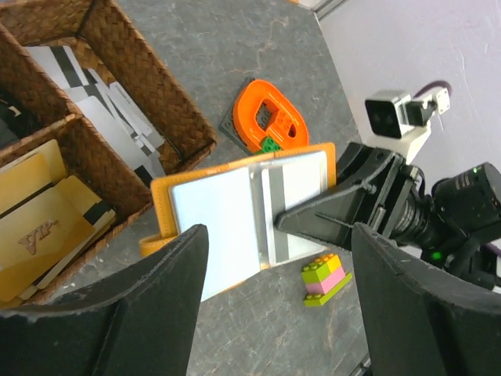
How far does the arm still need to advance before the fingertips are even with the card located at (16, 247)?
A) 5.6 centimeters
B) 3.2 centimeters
A
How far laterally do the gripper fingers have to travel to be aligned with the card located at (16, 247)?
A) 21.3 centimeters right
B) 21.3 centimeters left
B
